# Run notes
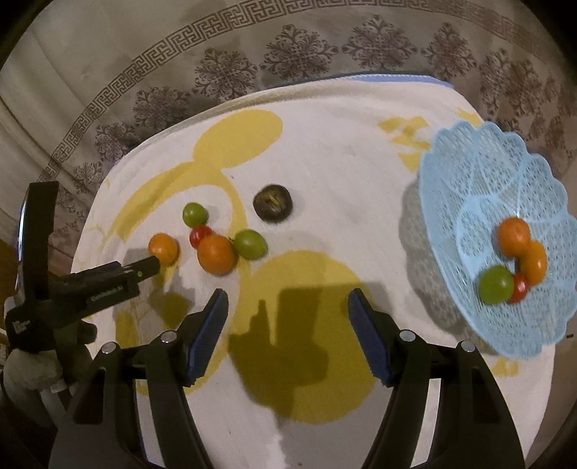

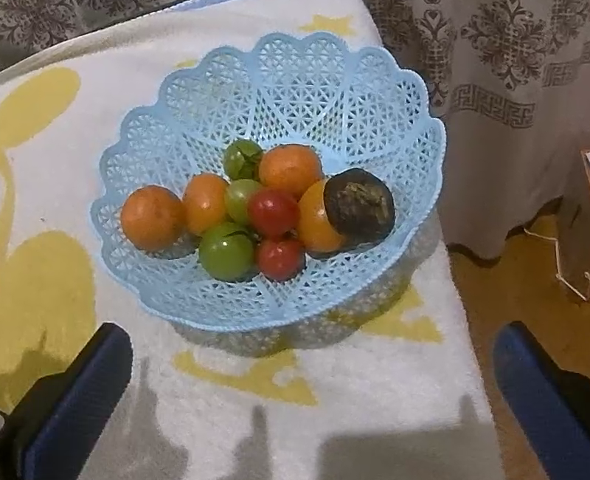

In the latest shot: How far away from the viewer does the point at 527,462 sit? That's 74.2 cm.
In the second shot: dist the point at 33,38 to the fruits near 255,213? Estimated: 54.7 cm.
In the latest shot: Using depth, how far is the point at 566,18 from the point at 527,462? About 80.4 cm, straight-line.
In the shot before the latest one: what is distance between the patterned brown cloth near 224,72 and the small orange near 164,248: Around 36.0 cm, point to point.
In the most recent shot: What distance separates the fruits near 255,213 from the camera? Depth: 24.6 cm.
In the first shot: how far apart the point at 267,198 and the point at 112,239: Close to 28.8 cm.
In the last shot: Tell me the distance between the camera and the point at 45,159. Around 39.1 cm.
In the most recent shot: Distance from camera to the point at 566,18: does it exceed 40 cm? yep
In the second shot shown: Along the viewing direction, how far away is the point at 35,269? Roughly 32.5 cm from the viewpoint.
